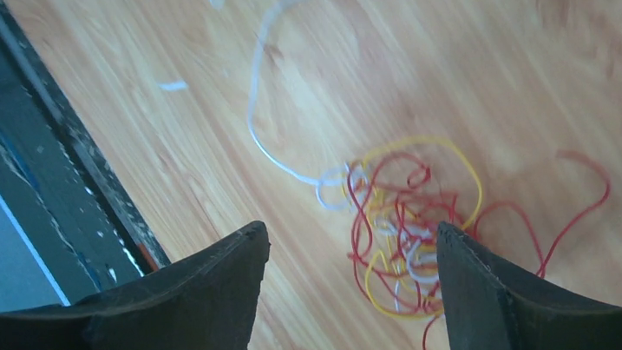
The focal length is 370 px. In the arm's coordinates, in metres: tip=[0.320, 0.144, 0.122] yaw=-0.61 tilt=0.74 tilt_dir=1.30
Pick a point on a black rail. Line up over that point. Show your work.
Black rail: at (77, 181)
Where the gripper would land: (403, 183)
Error right in the picture ≈ -0.327 m
Error up in the picture ≈ -0.015 m
Picture right, in the arm's axes = (cos(yaw), sin(yaw)) = (cos(-0.61), sin(-0.61)) = (0.820, -0.573)
Picture up, in the arm's axes = (-sin(yaw), cos(yaw)) = (0.573, 0.820)
Move = error right × picture right + error up × picture up = -0.327 × (0.820, -0.573) + (-0.015) × (0.573, 0.820) = (-0.277, 0.175) m
Goal = tip + move = (0.320, 0.144) + (-0.277, 0.175) = (0.043, 0.319) m
Length of the move = √((-0.277)² + 0.175²) = 0.328 m
Lined up already (within 0.02 m)? 0.328 ≥ 0.02, so no
